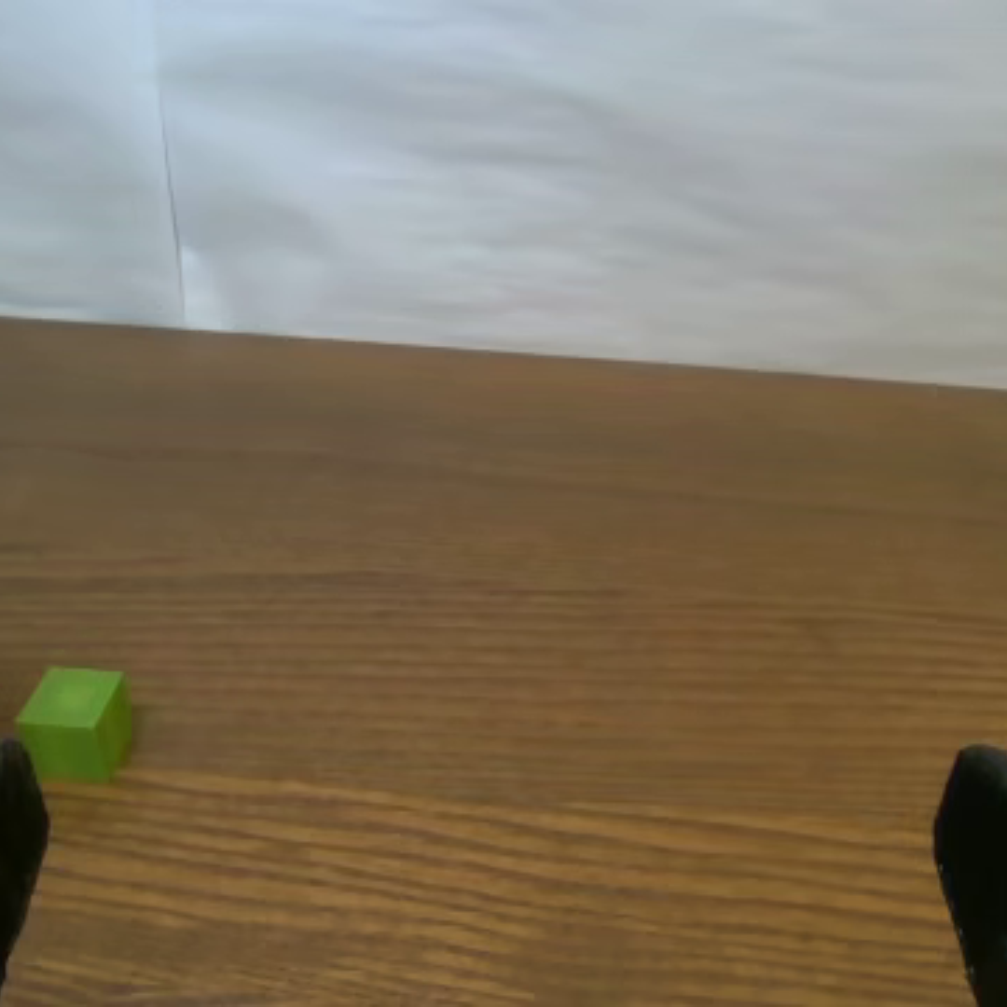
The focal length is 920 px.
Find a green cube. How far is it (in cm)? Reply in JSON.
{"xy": [76, 711], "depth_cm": 30.5}
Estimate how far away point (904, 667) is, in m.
0.384
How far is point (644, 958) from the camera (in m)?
0.267
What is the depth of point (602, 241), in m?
0.594
